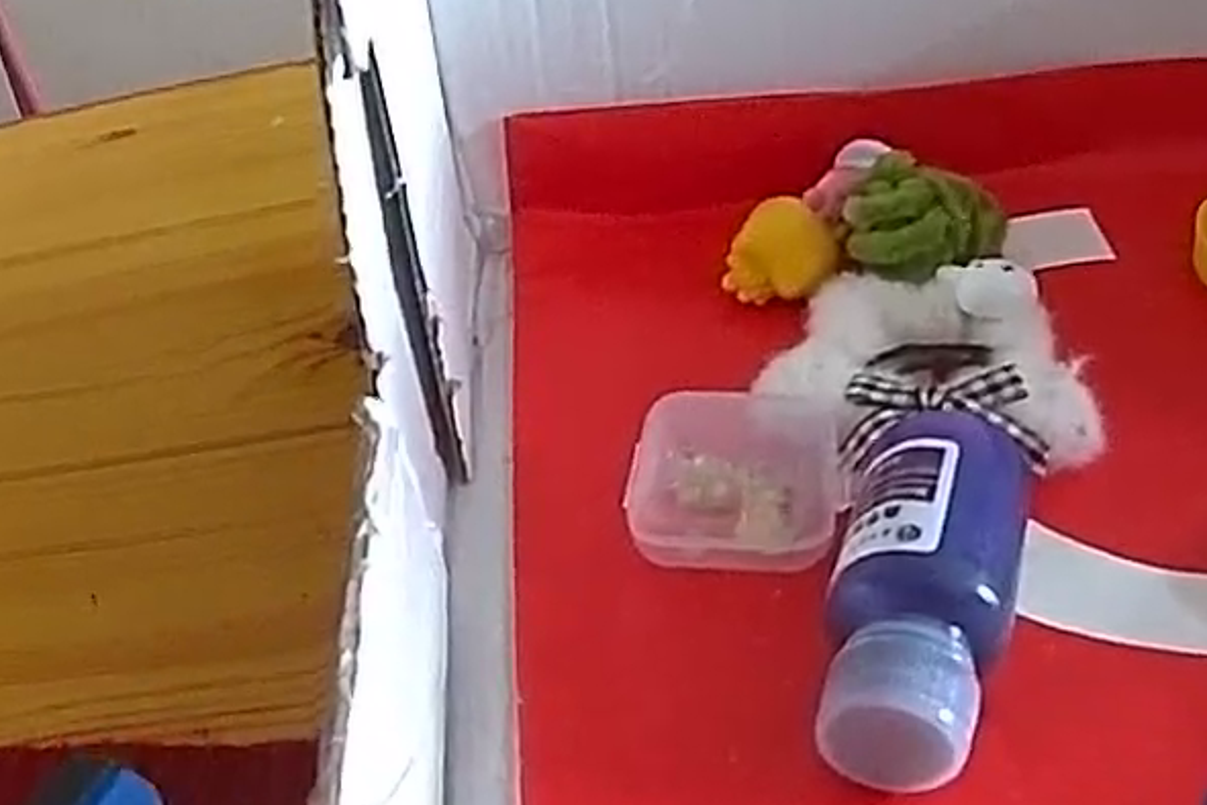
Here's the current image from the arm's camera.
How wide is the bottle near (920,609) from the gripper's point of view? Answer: Something like 2.6 centimetres.
